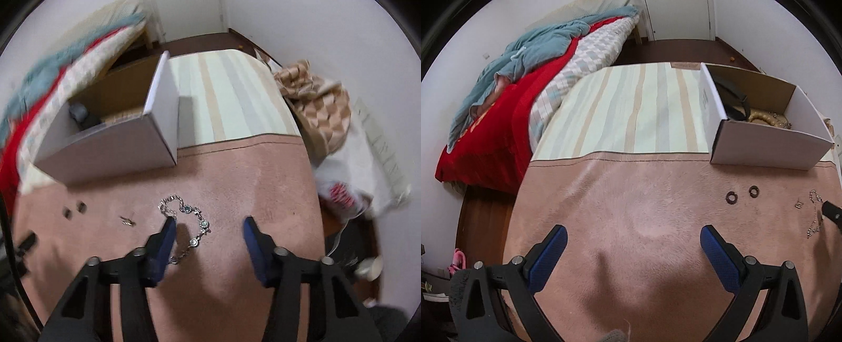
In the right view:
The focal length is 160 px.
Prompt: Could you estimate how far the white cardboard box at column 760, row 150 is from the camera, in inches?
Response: 5.1 inches

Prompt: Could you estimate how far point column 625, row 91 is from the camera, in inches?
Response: 10.6 inches

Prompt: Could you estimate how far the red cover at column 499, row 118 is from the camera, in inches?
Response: 10.9 inches

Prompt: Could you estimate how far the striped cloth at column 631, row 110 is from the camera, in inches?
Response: 9.4 inches

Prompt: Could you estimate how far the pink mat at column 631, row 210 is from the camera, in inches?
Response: 6.7 inches

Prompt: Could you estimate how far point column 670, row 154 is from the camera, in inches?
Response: 7.5 inches

